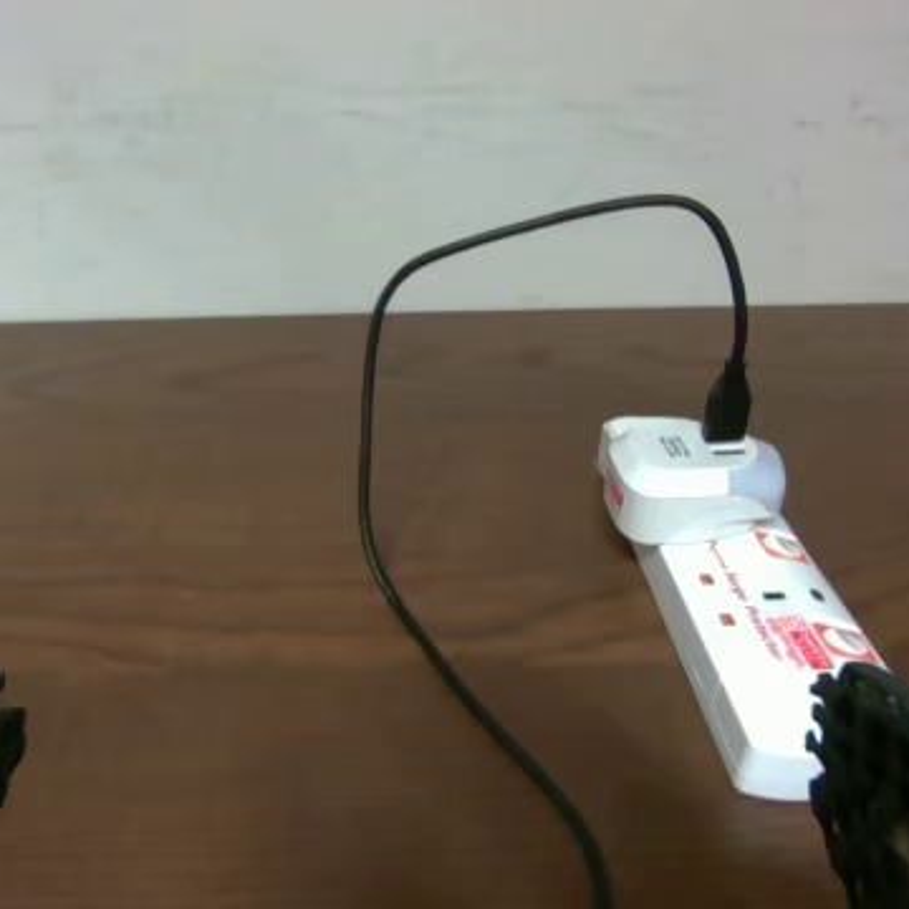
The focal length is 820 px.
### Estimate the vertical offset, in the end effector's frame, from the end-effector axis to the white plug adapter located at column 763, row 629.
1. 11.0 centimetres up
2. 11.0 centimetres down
2

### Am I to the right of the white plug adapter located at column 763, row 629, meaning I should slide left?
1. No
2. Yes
1

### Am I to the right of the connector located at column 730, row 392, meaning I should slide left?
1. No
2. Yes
1

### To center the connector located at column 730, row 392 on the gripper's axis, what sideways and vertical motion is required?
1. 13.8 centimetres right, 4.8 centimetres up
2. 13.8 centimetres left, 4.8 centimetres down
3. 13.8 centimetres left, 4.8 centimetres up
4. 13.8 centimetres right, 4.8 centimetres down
4

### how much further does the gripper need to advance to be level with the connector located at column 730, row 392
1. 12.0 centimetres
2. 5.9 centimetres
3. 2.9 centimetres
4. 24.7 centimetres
4

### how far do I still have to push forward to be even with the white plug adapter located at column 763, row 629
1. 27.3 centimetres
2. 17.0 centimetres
2

